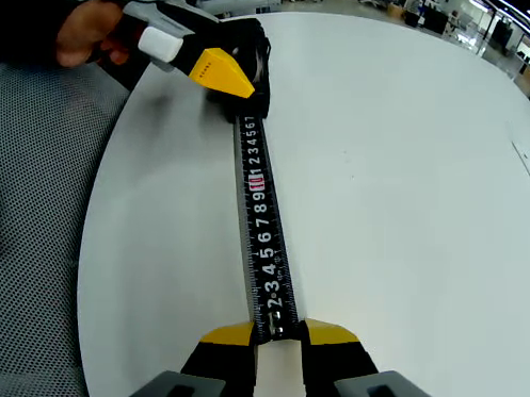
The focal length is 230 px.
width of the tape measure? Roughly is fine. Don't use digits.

Two centimetres

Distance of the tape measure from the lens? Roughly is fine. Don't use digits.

Twelve centimetres

